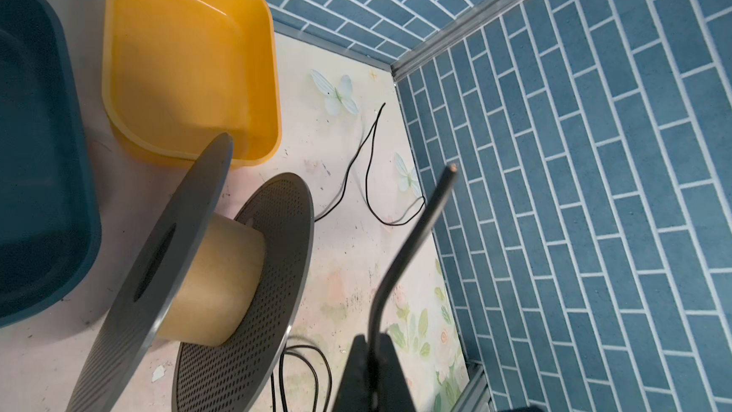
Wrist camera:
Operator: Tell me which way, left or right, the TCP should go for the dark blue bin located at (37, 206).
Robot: left
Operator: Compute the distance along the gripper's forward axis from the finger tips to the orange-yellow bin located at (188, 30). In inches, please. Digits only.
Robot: 13.7
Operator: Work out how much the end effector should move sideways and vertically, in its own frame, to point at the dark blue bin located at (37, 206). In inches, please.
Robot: left: 10.8, then down: 1.3
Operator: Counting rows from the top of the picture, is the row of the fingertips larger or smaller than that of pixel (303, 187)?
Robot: Larger.
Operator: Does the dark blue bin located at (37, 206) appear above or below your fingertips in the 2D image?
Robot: Above.
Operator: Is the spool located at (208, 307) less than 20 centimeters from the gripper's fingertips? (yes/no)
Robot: Yes.
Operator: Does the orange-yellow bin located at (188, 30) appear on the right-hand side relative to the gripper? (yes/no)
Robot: No.
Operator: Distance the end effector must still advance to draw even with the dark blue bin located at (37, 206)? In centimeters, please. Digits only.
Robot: 14.4
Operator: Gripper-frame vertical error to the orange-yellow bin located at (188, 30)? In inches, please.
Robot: up: 3.5
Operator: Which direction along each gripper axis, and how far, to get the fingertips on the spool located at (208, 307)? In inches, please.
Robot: left: 4.2, then down: 2.6, then forward: 2.9
